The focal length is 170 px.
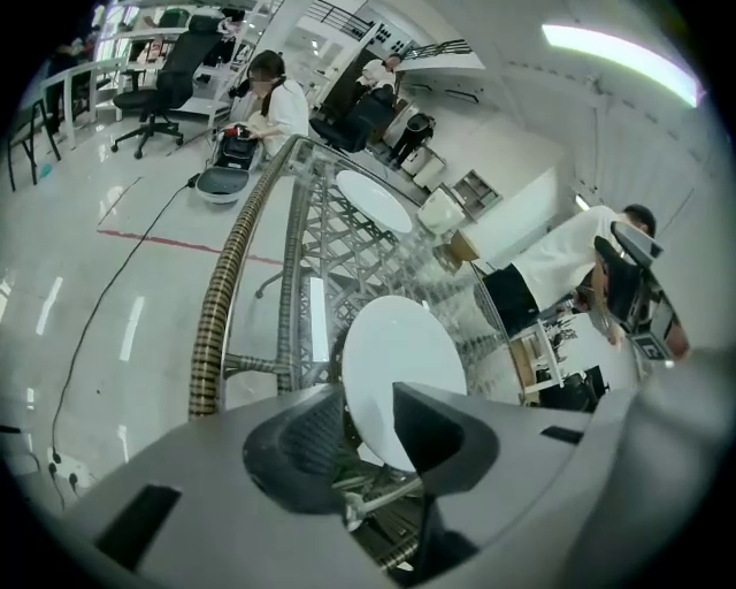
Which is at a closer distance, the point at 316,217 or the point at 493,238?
the point at 316,217

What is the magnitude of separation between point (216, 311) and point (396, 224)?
26.1cm

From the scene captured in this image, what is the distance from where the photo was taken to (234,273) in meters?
0.103

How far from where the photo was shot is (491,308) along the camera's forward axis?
462mm

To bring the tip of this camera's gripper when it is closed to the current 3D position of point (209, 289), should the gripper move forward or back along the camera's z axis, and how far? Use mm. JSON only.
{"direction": "back", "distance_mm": 24}

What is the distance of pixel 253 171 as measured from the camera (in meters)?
1.067

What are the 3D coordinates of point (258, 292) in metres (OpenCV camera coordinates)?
(-0.081, -0.004, 0.119)

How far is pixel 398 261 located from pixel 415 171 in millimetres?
4372

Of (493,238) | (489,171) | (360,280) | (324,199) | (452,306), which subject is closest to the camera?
(360,280)

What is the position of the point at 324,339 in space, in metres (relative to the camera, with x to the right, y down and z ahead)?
(-0.032, 0.033, 0.133)

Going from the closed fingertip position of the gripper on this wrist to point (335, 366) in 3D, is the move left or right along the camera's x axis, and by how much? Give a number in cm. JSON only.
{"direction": "left", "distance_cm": 3.1}

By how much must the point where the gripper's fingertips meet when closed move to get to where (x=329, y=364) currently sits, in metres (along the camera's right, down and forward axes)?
(-0.035, -0.003, 0.016)

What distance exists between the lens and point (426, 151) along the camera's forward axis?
3.061 meters

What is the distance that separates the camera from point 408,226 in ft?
0.960

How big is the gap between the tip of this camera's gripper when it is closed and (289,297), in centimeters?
9.0

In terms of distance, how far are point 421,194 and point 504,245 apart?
2.127 meters

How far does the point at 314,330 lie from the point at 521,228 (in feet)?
14.144

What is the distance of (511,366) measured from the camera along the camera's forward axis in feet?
1.194

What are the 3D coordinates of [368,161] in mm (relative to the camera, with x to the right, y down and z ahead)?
(55, -2164, 2334)

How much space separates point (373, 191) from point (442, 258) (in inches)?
8.91

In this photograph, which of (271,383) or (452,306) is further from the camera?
(452,306)

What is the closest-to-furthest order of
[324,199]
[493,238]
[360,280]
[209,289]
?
[209,289], [360,280], [324,199], [493,238]

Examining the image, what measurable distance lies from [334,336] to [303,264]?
7.3 cm

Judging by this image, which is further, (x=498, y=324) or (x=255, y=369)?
(x=498, y=324)

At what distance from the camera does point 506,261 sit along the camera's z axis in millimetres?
3695

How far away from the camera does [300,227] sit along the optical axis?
0.577 feet

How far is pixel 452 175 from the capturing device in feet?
9.473
